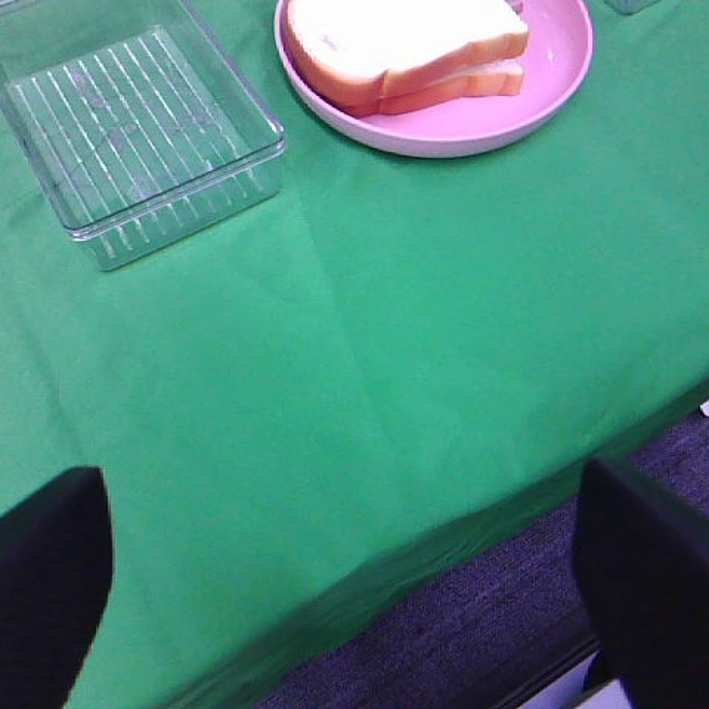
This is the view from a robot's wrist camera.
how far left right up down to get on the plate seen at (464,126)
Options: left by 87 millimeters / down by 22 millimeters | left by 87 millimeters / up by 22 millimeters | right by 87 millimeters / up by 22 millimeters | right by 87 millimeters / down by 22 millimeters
right by 87 millimeters / up by 22 millimeters
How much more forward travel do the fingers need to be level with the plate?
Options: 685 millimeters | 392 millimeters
392 millimeters
